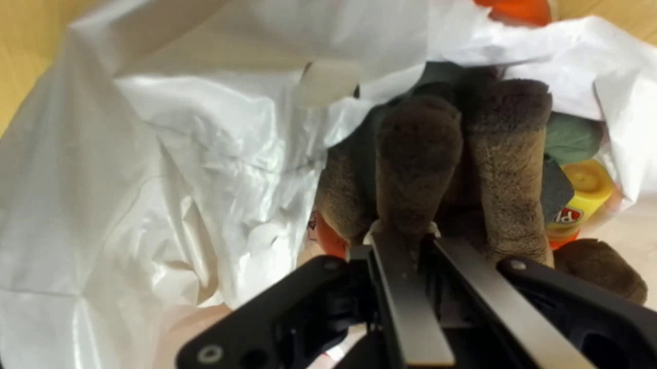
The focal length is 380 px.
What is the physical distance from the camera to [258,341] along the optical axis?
8.4cm

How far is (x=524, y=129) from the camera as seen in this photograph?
139mm

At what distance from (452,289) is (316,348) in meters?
0.05

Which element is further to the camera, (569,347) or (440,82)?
(440,82)

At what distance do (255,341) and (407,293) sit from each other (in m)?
0.04

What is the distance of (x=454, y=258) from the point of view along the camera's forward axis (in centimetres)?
12.2

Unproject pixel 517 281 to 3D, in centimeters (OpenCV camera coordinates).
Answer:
(5.7, 2.9, 11.6)

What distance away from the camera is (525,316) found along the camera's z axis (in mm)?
89

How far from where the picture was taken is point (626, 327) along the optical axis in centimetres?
9.5

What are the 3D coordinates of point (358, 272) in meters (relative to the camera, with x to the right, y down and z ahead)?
(0.009, 0.028, 0.122)

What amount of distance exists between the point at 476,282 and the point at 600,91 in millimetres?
119

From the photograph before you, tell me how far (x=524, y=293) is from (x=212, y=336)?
0.09 m

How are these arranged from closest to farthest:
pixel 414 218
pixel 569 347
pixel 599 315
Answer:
pixel 569 347 → pixel 599 315 → pixel 414 218

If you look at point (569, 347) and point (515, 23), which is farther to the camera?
point (515, 23)

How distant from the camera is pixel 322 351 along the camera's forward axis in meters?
0.11

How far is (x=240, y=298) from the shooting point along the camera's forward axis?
0.603 ft

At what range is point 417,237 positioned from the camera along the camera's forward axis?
14.3cm
